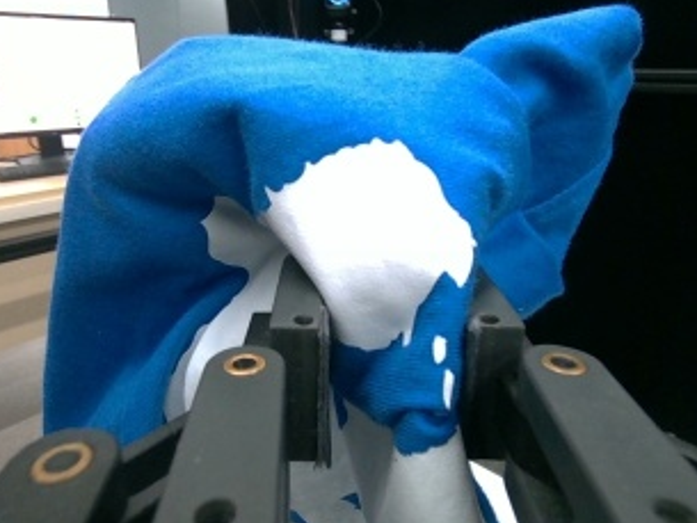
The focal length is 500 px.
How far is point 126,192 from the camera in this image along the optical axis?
0.095 metres

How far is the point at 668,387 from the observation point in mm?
1002

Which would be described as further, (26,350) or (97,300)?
(26,350)

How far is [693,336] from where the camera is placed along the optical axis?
95.0cm

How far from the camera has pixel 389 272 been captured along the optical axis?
82mm

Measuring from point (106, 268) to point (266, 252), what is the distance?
34 millimetres

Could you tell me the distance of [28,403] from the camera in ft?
5.220

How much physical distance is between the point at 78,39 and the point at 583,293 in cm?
169.8

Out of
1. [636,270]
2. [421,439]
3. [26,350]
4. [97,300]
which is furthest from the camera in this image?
[26,350]

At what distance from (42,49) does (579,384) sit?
1.907 metres

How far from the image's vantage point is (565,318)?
112.5cm

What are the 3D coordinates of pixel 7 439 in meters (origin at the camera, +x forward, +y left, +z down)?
(1.427, 1.019, 0.533)

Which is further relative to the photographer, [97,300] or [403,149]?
[97,300]

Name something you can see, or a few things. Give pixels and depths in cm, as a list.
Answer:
- blue garment (343, 199): 8.4 cm

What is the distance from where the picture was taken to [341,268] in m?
0.083

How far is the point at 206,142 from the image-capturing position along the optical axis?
0.288 feet

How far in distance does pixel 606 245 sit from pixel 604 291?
0.097 m

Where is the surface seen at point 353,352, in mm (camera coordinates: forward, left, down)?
(86, -1, 16)
